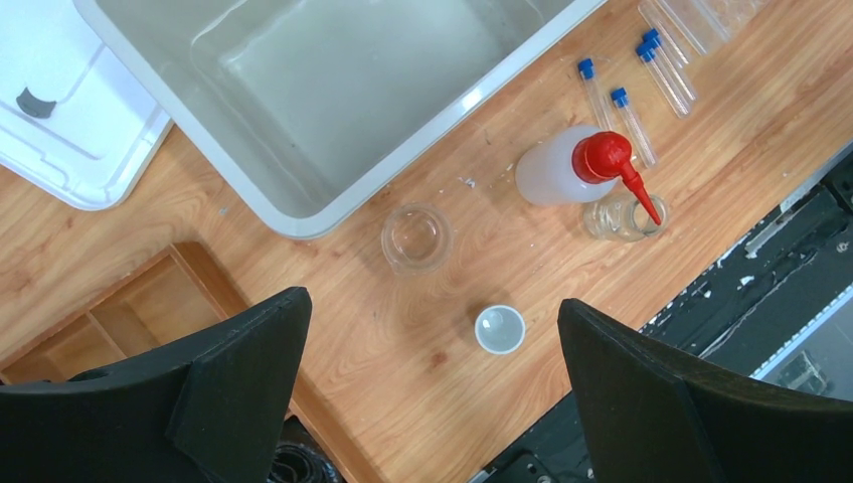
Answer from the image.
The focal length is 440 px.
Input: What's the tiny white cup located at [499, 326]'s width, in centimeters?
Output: 5 cm
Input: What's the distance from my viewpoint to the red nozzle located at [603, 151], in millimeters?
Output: 277 mm
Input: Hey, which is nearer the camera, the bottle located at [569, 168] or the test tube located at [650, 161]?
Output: the bottle
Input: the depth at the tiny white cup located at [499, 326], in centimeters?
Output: 40 cm
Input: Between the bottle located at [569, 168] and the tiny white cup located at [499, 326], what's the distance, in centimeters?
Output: 16 cm
